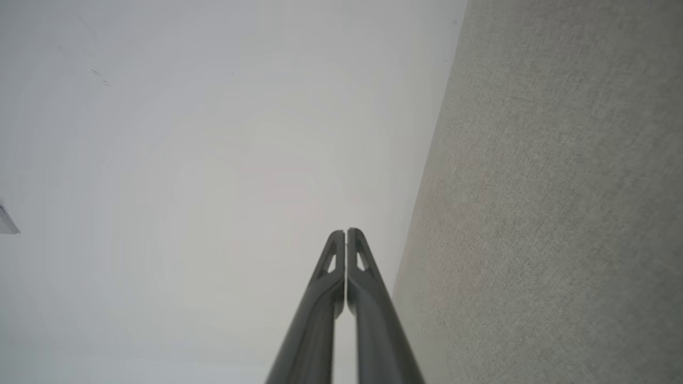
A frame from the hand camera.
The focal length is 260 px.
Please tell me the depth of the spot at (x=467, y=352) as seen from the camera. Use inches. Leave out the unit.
9.6
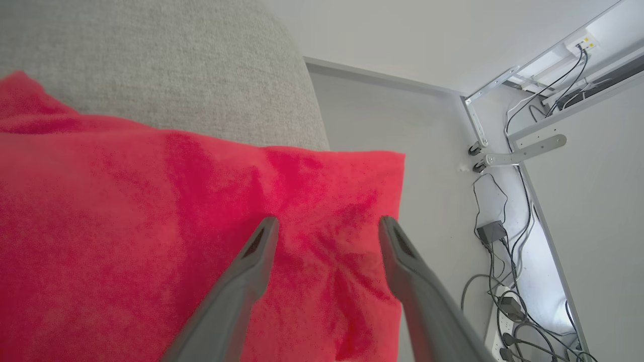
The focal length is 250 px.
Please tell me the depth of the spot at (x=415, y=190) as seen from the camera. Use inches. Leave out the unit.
28.9
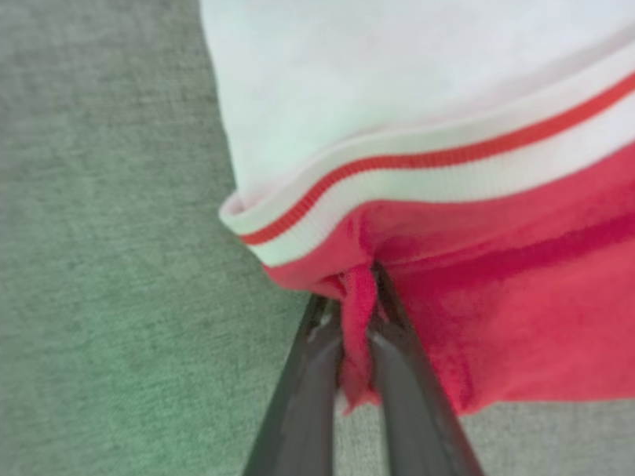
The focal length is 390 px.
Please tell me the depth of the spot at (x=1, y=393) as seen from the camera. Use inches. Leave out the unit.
4.1
